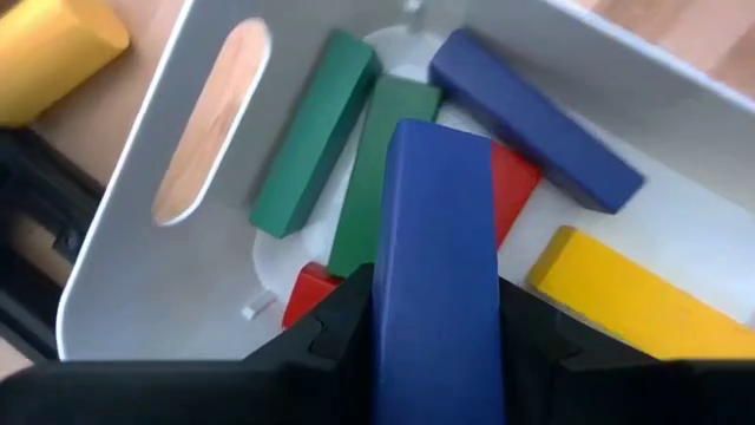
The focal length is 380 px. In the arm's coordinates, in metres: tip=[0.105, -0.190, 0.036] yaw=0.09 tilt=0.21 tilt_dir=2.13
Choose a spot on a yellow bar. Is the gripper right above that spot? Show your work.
Yellow bar: pixel (631, 296)
Spot straight below the gripper: (416, 283)
Gap right in the image ≈ 0.070 m
Gap up in the image ≈ -0.009 m
Image right, in the arm's axes = (cos(yaw), sin(yaw)) = (cos(0.09), sin(0.09)) = (0.996, 0.090)
Image up, in the arm's axes = (-sin(yaw), cos(yaw)) = (-0.090, 0.996)
Move = gap right · image right + gap up · image up = 0.070 · (0.996, 0.090) + (-0.009) · (-0.090, 0.996) = (0.071, -0.003) m
Target = tip + move = (0.105, -0.190) + (0.071, -0.003) = (0.176, -0.193) m
Length of the move = √(0.071² + (-0.003)²) = 0.071 m
Lined up (within 0.02 m)? 0.071 ≥ 0.02, so no
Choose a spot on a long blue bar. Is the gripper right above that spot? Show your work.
Long blue bar: pixel (435, 249)
Spot straight below the gripper: (416, 283)
Gap right in the image ≈ 0.005 m
Gap up in the image ≈ 0.018 m
Image right, in the arm's axes = (cos(yaw), sin(yaw)) = (cos(0.09), sin(0.09)) = (0.996, 0.090)
Image up, in the arm's axes = (-sin(yaw), cos(yaw)) = (-0.090, 0.996)
Move = gap right · image right + gap up · image up = 0.005 · (0.996, 0.090) + 0.018 · (-0.090, 0.996) = (0.003, 0.018) m
Target = tip + move = (0.105, -0.190) + (0.003, 0.018) = (0.108, -0.172) m
Length of the move = √(0.003² + 0.018²) = 0.018 m
Lined up (within 0.02 m)? 0.018 < 0.02, so yes
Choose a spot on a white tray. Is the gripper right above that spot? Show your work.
White tray: pixel (143, 272)
Spot straight below the gripper: (416, 283)
Gap right in the image ≈ -0.073 m
Gap up in the image ≈ 0.006 m
Image right, in the arm's axes = (cos(yaw), sin(yaw)) = (cos(0.09), sin(0.09)) = (0.996, 0.090)
Image up, in the arm's axes = (-sin(yaw), cos(yaw)) = (-0.090, 0.996)
Move = gap right · image right + gap up · image up = -0.073 · (0.996, 0.090) + 0.006 · (-0.090, 0.996) = (-0.073, -0.001) m
Target = tip + move = (0.105, -0.190) + (-0.073, -0.001) = (0.032, -0.191) m
Length of the move = √((-0.073)² + (-0.001)²) = 0.073 m
Lined up (within 0.02 m)? 0.073 ≥ 0.02, so no
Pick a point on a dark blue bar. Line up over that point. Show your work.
Dark blue bar: pixel (537, 118)
Spot straight below the gripper: (416, 283)
Gap right in the image ≈ 0.036 m
Gap up in the image ≈ 0.048 m
Image right, in the arm's axes = (cos(yaw), sin(yaw)) = (cos(0.09), sin(0.09)) = (0.996, 0.090)
Image up, in the arm's axes = (-sin(yaw), cos(yaw)) = (-0.090, 0.996)
Move = gap right · image right + gap up · image up = 0.036 · (0.996, 0.090) + 0.048 · (-0.090, 0.996) = (0.032, 0.051) m
Target = tip + move = (0.105, -0.190) + (0.032, 0.051) = (0.137, -0.139) m
Length of the move = √(0.032² + 0.051²) = 0.060 m
Lined up already (within 0.02 m)? 0.060 ≥ 0.02, so no
